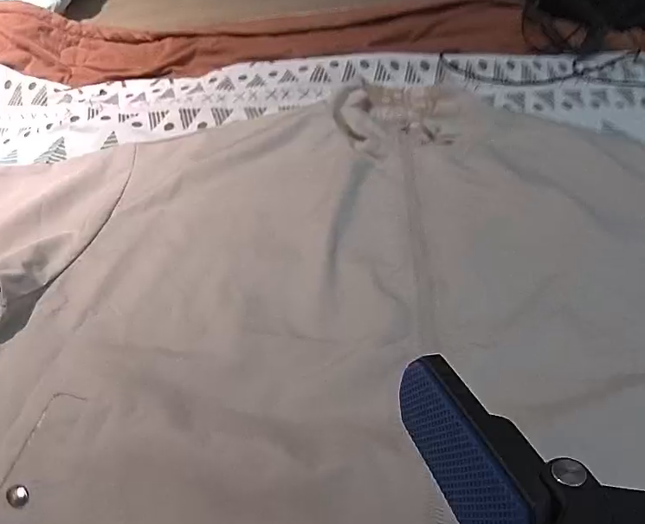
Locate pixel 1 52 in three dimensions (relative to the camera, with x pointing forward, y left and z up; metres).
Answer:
(0.813, 0.562, 0.378)

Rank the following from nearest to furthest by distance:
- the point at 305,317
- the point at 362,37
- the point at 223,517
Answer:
the point at 223,517, the point at 305,317, the point at 362,37

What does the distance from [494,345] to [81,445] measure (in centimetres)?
32.0

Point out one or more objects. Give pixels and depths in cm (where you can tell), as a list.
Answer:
- collar (397, 113)
- beige jacket (311, 313): 46.4 cm
- rust quilt (145, 45)

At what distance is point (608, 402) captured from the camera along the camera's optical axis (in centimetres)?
36.3

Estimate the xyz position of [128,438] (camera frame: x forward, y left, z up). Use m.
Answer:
(0.364, 0.133, -0.130)

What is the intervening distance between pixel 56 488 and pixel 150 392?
0.11 m

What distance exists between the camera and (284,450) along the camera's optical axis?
358 mm

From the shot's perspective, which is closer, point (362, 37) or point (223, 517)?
point (223, 517)

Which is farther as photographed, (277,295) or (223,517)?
(277,295)

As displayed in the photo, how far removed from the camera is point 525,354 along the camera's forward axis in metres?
0.41

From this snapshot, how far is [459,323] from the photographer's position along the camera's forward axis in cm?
44.2

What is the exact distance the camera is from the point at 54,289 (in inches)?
19.22

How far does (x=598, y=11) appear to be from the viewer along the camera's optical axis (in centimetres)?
82.3

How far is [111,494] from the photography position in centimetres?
32.7

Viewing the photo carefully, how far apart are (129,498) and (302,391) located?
0.474 feet

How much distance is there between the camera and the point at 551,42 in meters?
0.81

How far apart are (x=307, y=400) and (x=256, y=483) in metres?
0.08
